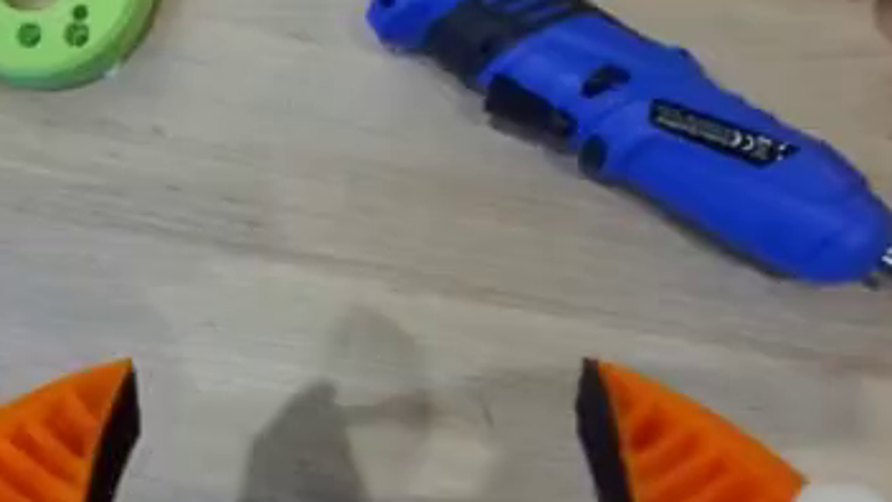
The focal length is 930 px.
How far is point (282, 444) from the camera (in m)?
0.37
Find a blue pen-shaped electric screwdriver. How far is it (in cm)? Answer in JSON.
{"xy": [614, 95], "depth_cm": 32.4}
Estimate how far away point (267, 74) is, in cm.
37.5
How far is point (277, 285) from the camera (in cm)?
37.0
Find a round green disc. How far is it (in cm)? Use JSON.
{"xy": [57, 44], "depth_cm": 36.0}
